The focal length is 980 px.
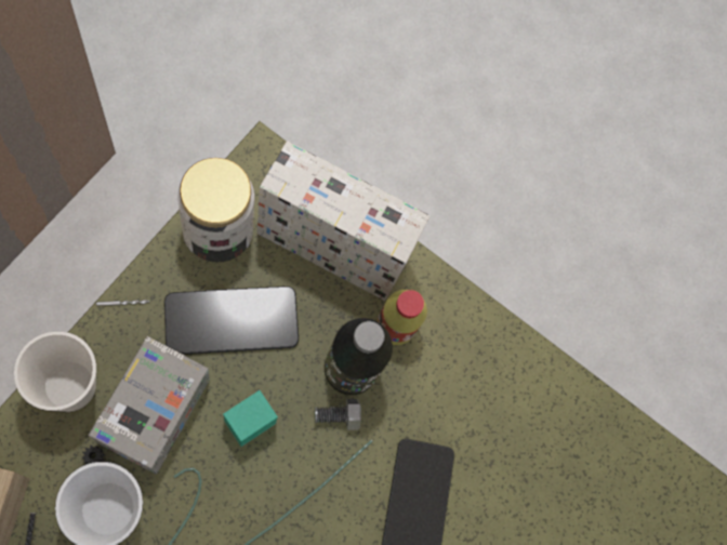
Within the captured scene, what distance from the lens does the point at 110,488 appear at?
43.12 inches

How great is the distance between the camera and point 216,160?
42.50 inches

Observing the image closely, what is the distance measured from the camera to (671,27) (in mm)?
2125

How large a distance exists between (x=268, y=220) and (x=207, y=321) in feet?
0.467

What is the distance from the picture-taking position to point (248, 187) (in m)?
1.075

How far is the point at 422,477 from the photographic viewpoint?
1137 mm

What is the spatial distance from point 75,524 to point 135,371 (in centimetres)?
17.5

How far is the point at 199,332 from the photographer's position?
1.154m

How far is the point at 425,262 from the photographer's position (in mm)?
1222

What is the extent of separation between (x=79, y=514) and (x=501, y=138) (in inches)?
48.20

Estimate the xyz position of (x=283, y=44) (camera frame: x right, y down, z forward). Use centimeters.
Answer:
(-16.3, -46.6, 200.0)

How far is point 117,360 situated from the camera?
44.91 inches

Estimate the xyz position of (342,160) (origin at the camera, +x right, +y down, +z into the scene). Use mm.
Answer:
(-42, -222, 1942)

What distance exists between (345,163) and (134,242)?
439 millimetres

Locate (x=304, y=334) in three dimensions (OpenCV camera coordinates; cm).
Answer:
(-7.1, 7.5, 117.7)

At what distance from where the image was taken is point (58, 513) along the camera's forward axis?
1013mm
